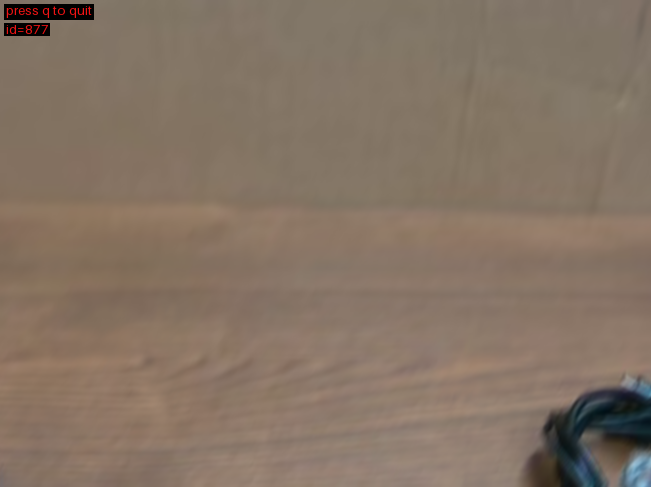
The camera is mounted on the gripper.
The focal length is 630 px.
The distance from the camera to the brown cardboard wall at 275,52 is 22 inches.
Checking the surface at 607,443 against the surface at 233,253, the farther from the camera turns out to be the surface at 233,253.
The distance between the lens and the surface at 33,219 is 22 inches.
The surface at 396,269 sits 20 inches from the camera.
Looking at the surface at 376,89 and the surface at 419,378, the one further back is the surface at 376,89.
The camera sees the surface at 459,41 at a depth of 22 inches.
